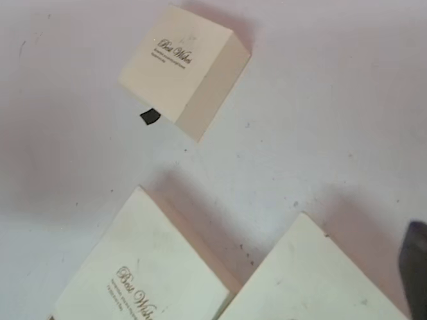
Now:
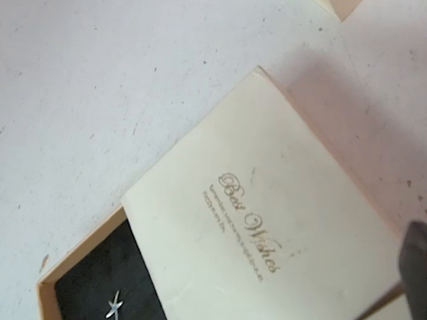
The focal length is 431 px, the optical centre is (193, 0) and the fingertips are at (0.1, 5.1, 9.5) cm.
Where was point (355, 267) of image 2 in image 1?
[198, 306]
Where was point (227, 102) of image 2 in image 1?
[120, 216]
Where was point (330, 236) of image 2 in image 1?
[184, 291]
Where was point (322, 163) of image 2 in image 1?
[179, 243]
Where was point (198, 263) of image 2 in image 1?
out of view
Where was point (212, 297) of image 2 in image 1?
out of view
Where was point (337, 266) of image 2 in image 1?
[189, 310]
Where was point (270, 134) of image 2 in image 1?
[147, 232]
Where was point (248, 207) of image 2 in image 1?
[136, 287]
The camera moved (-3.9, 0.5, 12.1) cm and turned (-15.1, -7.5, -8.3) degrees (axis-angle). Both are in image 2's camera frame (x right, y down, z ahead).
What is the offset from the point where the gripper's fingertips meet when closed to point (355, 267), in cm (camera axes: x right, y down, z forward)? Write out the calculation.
In image 1: (198, 306)
Lens distortion: small
Without the rotation = (198, 306) rotated by (15.1, 7.5, 8.3) degrees = (219, 162)
Parallax in x = 219 - 355 = -136 px
Pixels from centre = 219 - 193 = 26 px
Depth = (focal length * move right - pixels from centre * move ahead) / parallax = (431 * (-3.9) - 26 * 12.1) / (-136) = (-1680.9 - 314.6) / (-136) = -1995.5 / (-136) = 14.7 cm
Right of the camera ≈ 5.5 cm
Down from the camera ≈ 8.5 cm
From the fingertips = (right, down, depth) - fingertips = (5.5, 8.5, 14.7) - (0.1, 5.1, 9.5) = (5.4, 3.4, 5.2) cm
Between the fingers? no
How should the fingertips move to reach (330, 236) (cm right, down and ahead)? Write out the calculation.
In image 1: (184, 291)
Lens distortion: small
Without the rotation = (184, 291) rotated by (15.1, 7.5, 8.3) degrees = (209, 148)
Parallax in x = 209 - 330 = -121 px
Pixels from centre = 209 - 193 = 16 px
Depth = (focal length * move right - pixels from centre * move ahead) / parallax = (431 * (-3.9) - 16 * 12.1) / (-121) = (-1680.9 - 193.6) / (-121) = -1874.5 / (-121) = 15.5 cm
Right of the camera ≈ 4.9 cm
Down from the camera ≈ 7.9 cm
From the fingertips = (right, down, depth) - fingertips = (4.9, 7.9, 15.5) - (0.1, 5.1, 9.5) = (4.8, 2.8, 6.0) cm
Between the fingers? no
